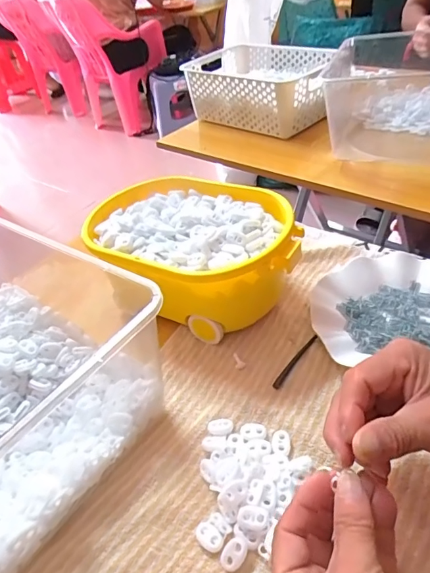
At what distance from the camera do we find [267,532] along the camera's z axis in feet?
1.01

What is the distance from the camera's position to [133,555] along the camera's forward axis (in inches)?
12.48

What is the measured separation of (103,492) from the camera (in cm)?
35.9

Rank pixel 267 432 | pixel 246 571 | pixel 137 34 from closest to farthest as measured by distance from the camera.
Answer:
pixel 246 571, pixel 267 432, pixel 137 34

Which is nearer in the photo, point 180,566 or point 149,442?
point 180,566

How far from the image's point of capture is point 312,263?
0.54 m

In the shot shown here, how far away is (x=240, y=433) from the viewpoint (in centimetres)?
37.4

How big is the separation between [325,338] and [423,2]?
124.7 centimetres

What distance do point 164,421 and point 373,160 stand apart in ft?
1.81

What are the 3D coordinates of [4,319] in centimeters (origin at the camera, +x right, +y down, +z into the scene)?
(-22.3, 3.4, 45.3)

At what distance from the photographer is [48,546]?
333 millimetres

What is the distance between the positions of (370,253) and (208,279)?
254mm

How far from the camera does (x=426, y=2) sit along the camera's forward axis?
1.21m

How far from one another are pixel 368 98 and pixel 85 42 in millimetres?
1756

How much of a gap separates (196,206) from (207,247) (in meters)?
0.09

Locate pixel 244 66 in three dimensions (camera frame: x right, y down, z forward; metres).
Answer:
(0.068, -0.516, 1.004)

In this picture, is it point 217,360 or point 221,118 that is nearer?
point 217,360

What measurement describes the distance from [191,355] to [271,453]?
0.455 feet

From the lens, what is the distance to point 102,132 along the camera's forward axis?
8.039 feet

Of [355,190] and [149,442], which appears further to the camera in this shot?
[355,190]

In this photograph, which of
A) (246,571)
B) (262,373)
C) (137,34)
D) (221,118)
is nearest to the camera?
(246,571)

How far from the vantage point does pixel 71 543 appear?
334 mm

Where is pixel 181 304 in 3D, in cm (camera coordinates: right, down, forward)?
(-3.4, 1.8, 43.7)
